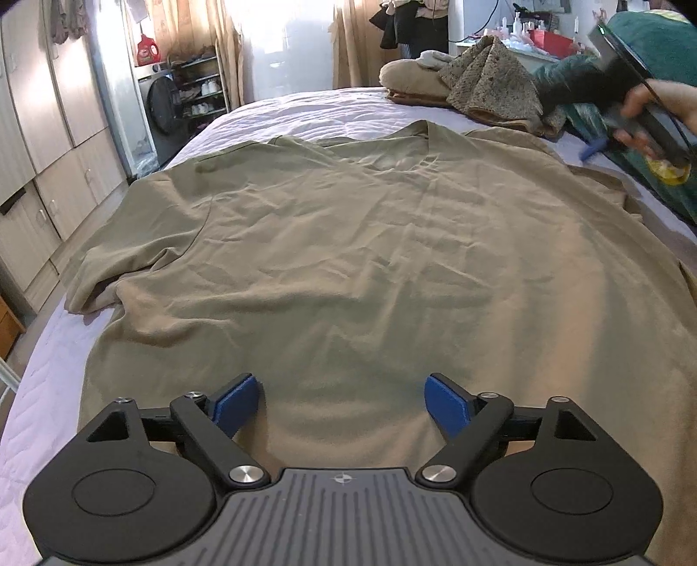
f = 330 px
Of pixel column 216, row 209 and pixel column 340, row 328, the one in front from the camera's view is pixel column 340, row 328.
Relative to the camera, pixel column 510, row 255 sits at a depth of 0.207m.
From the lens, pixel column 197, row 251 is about 0.225m away.
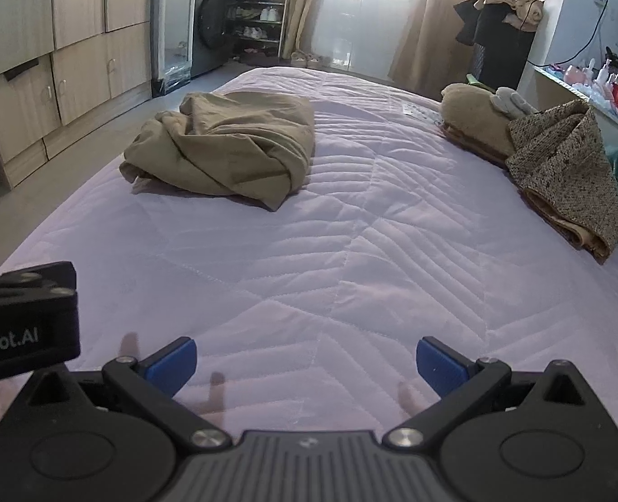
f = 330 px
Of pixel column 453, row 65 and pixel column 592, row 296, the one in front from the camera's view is pixel column 592, row 296.
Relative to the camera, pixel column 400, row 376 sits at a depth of 0.212m.
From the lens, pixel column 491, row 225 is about 0.356m away.
